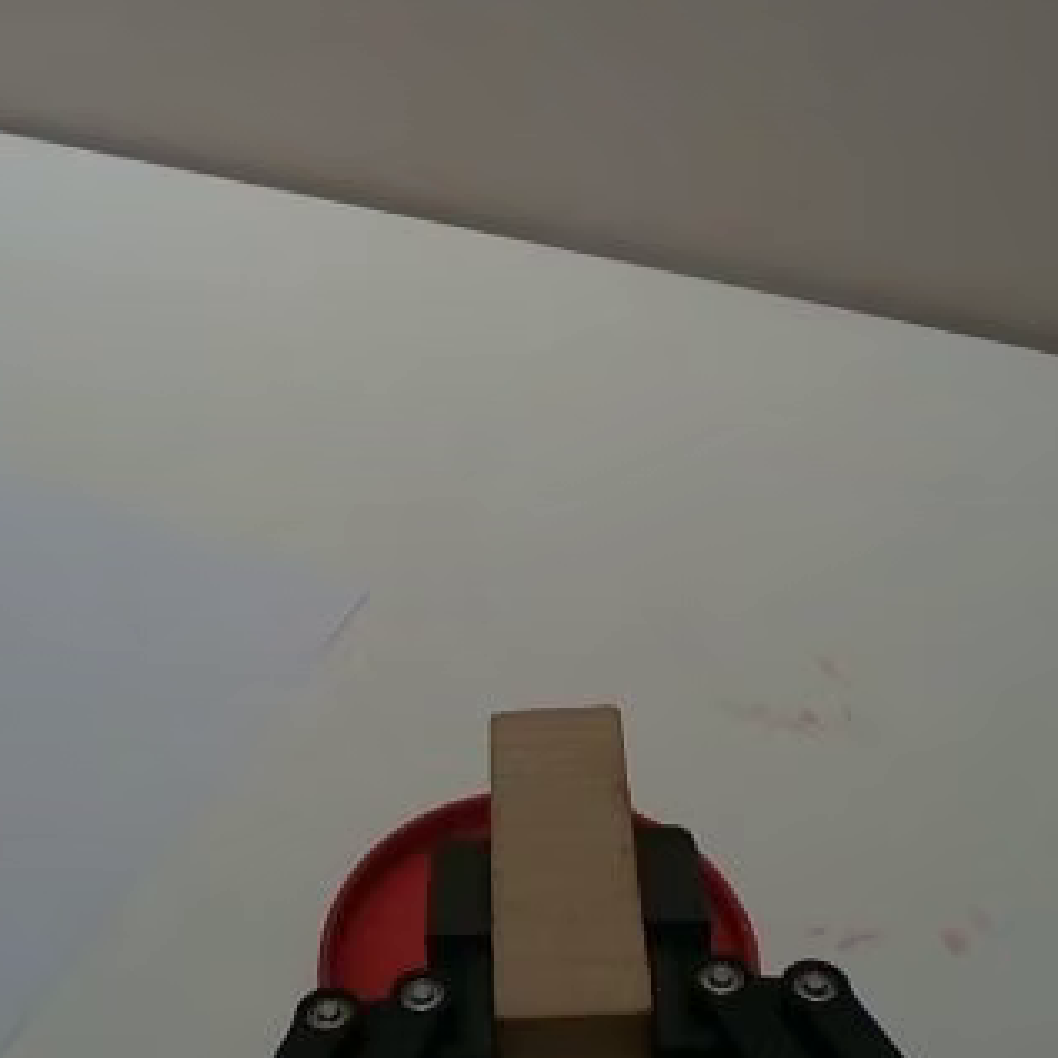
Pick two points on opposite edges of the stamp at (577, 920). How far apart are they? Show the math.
Physical span: about 1.8 cm
Edge pixels: (492, 924), (645, 917)
Span in pixels = sqrt((645 - 492)^2 + (924 - 917)^2) = 153 px
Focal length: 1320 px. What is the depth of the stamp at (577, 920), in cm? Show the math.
Distance from the camera = focal length * physical span / span in pixels = 1320 * 1.8 / 153 = 15.5 cm
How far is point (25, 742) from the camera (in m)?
0.24
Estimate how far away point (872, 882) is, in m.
0.23
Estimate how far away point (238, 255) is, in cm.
39.3
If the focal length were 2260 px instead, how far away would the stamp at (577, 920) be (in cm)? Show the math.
Distance from the camera = focal length * physical span / span in pixels = 2260 * 1.8 / 153 = 26.6 cm
